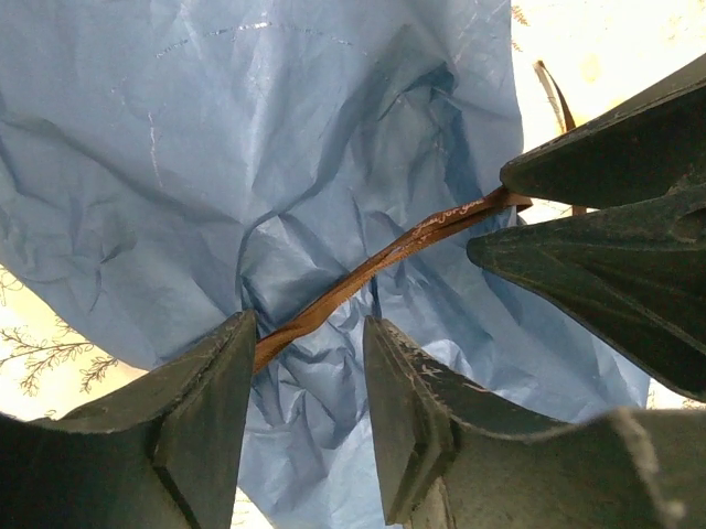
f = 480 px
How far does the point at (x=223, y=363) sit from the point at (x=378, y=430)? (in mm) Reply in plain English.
It's about 41 millimeters.
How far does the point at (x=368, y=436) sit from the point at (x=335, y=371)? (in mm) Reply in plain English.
It's about 27 millimeters.
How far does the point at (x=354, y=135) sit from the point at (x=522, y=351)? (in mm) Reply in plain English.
It's about 106 millimeters.
